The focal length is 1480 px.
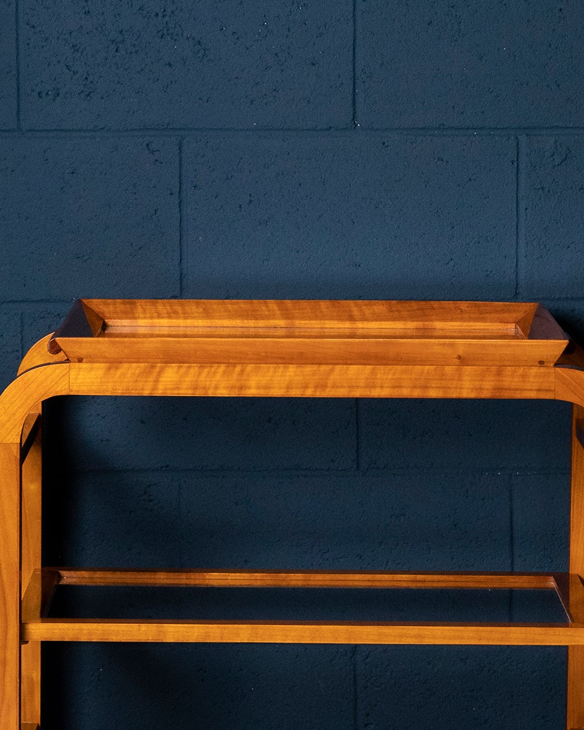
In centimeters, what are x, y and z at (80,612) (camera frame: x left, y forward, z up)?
(37, 263, -43)

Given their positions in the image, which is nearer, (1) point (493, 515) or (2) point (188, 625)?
(2) point (188, 625)

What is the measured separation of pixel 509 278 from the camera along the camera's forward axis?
8.32 feet

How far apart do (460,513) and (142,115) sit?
0.88 meters

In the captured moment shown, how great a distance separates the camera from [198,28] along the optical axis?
8.16ft

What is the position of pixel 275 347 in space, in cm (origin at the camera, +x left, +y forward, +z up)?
(2, 206, 2)

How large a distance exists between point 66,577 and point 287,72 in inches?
36.7

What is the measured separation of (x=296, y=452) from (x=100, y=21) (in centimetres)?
82

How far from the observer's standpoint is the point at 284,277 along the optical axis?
2548 mm

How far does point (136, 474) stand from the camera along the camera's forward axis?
8.54 feet

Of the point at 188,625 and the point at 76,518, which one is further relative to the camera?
the point at 76,518

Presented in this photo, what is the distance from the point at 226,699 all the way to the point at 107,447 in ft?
1.61

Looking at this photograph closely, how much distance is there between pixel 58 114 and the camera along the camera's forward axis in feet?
8.25

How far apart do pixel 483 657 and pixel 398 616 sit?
0.56ft

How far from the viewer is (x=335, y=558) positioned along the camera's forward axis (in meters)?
2.62

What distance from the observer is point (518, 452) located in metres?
2.59

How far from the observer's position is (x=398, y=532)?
8.57 feet

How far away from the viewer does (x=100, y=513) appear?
8.59ft

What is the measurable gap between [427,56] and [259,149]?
0.33 metres

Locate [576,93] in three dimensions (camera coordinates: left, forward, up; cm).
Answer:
(-49, 248, 46)
